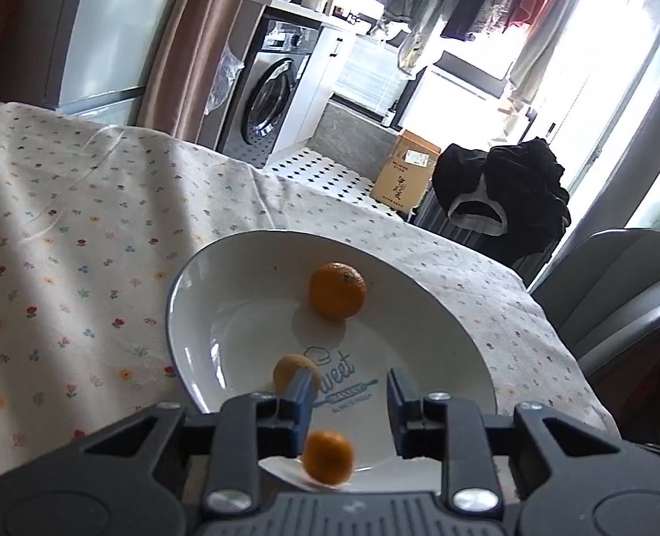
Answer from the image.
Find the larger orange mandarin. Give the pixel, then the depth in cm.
336,289, 28.3 centimetres
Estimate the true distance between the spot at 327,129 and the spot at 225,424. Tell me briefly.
About 278.8 centimetres, straight-line.
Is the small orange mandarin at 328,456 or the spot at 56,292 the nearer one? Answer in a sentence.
It's the small orange mandarin at 328,456.
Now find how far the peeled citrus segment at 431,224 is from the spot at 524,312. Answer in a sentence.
I don't see the peeled citrus segment anywhere in the frame.
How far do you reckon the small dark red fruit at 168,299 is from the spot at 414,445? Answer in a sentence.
I'd need a view that shows the small dark red fruit, and this one doesn't.
